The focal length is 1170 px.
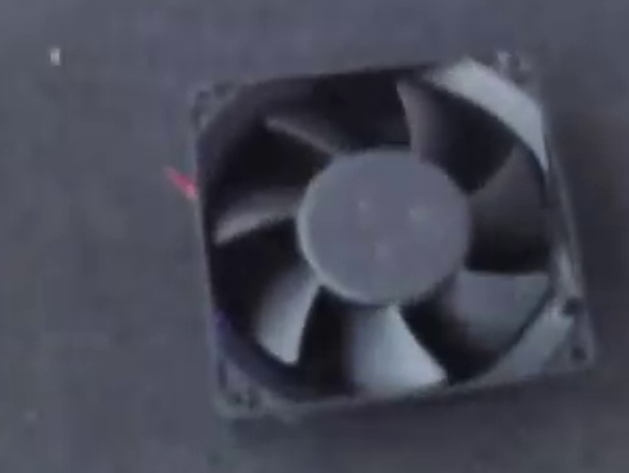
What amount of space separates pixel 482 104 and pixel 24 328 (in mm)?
137

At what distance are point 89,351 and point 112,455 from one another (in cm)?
2.9

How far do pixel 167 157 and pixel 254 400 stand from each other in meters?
0.09

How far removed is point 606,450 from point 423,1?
14.5 centimetres

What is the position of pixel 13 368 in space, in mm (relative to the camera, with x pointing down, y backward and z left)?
(36, -305, 81)

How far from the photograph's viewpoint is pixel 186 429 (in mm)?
301

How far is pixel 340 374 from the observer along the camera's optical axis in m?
0.28

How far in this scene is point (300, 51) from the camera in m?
0.34

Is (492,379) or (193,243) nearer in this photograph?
(492,379)

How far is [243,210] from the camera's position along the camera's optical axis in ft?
0.97

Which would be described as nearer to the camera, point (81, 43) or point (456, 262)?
point (456, 262)

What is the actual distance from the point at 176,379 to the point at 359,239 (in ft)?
0.20

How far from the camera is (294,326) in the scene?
283 millimetres

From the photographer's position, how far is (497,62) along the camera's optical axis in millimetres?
306

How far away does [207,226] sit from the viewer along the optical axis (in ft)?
0.96

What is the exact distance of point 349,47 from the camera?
34.2 cm

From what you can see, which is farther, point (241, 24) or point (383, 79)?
point (241, 24)

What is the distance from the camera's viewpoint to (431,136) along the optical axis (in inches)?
11.93

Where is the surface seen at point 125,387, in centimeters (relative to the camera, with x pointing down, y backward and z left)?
(4.0, -30.4, 5.0)

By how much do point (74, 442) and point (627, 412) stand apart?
0.15 meters

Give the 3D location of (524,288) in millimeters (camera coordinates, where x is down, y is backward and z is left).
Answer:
(13, -288, -53)
